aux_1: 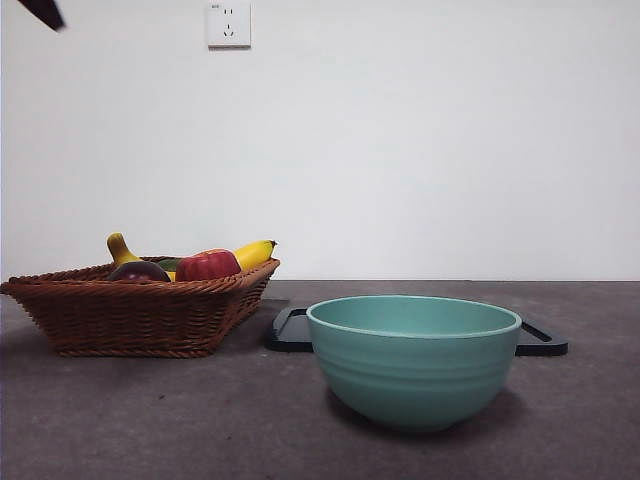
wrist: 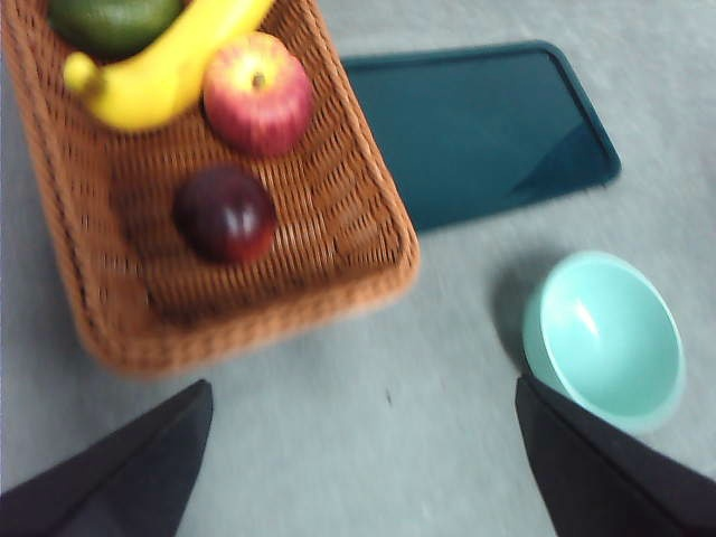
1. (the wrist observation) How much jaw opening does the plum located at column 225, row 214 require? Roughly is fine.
Approximately 5 centimetres.
